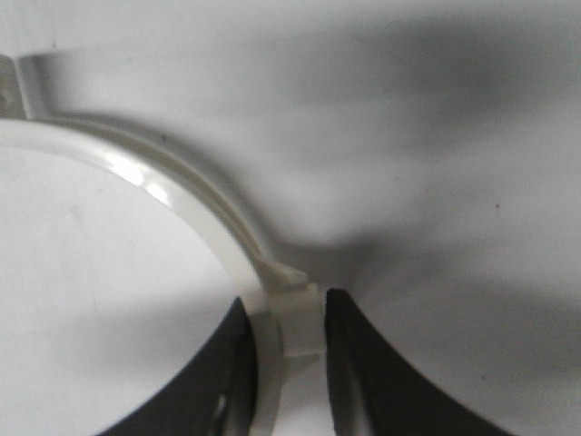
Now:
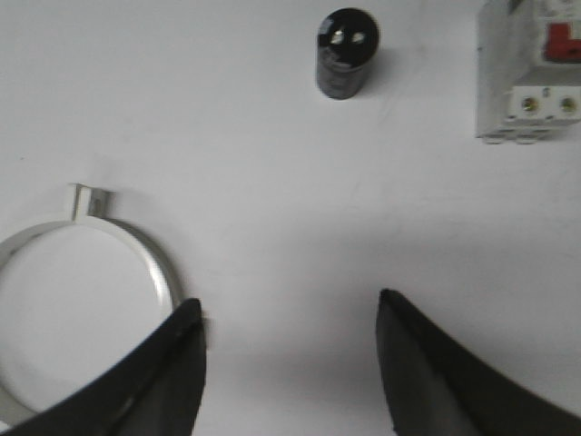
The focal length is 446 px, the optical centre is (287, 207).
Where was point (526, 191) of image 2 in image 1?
out of view
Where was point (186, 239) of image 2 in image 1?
out of view
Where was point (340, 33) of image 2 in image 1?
out of view
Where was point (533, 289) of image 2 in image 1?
out of view
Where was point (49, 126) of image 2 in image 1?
out of view
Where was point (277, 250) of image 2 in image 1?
out of view
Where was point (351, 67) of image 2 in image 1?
out of view
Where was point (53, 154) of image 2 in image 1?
out of view
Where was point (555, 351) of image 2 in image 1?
out of view
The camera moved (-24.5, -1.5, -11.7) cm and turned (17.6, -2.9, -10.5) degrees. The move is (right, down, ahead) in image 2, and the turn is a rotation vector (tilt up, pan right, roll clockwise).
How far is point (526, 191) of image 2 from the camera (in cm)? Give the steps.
Match in image 1: out of view, so can't triangulate
Depth ≈ 25.4 cm
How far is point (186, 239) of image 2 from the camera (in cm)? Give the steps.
Match in image 1: out of view, so can't triangulate
Depth ≈ 25.3 cm
